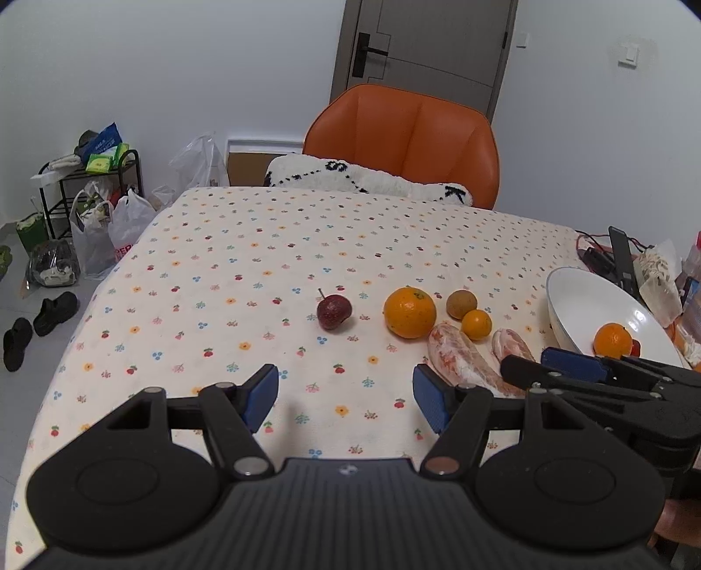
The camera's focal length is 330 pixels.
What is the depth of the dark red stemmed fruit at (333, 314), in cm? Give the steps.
True size ≈ 2.5 cm
Edges: (332, 329), (336, 294)
Size in pixels = sqrt((336 - 332)^2 + (329 - 294)^2) = 35 px
Depth = focal length * true size / size in pixels = 330 * 2.5 / 35 = 23.6 cm
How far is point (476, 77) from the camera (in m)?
1.356
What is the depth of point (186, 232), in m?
0.320
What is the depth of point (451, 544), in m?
0.038
